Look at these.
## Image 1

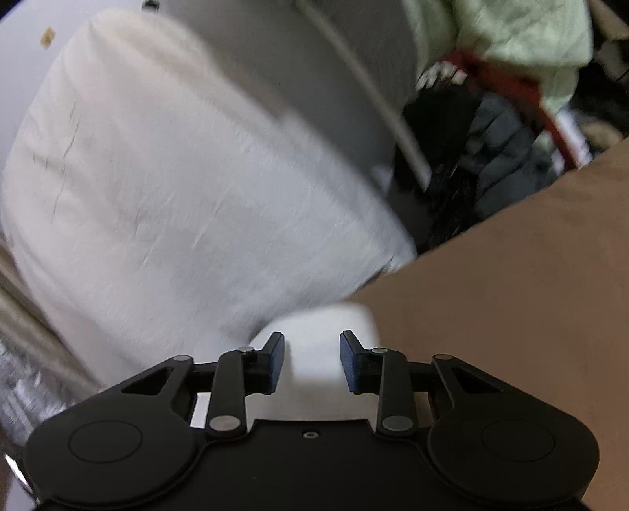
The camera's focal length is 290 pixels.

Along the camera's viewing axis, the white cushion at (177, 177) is 38.9 cm out.
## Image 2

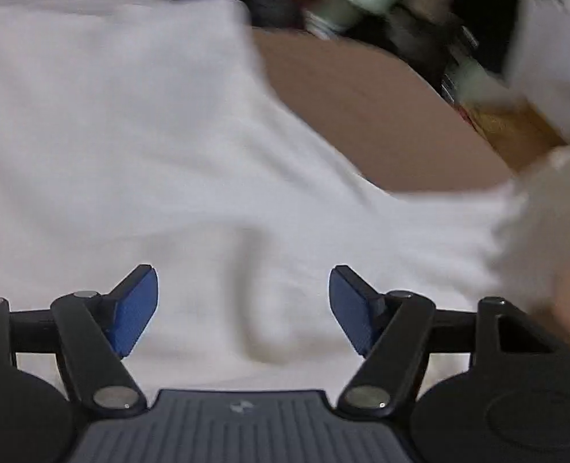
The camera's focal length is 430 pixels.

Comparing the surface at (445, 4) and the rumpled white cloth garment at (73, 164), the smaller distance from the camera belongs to the rumpled white cloth garment at (73, 164).
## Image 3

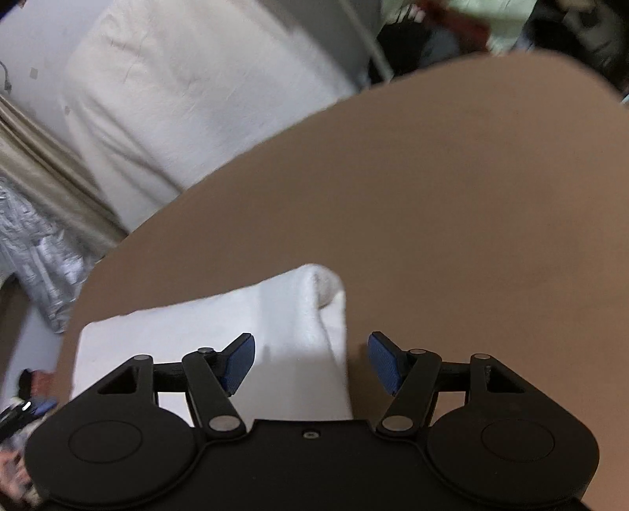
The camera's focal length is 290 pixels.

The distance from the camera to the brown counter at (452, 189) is 24.5 cm.
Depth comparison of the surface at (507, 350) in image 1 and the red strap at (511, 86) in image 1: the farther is the red strap at (511, 86) in image 1.
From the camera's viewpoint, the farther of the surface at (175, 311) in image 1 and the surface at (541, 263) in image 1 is the surface at (175, 311) in image 1.
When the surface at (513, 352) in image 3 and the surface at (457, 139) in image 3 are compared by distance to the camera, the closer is the surface at (513, 352) in image 3.
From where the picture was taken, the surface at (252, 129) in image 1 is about 37.2 cm away.
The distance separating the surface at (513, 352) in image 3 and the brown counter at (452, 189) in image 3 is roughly 15.5 cm.
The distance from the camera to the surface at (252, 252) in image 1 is 43.5 cm.
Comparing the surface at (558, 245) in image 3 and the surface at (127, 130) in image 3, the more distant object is the surface at (127, 130) in image 3.
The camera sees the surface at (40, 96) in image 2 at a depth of 32.7 cm.
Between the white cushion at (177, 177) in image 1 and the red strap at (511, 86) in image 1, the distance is 56.8 cm.
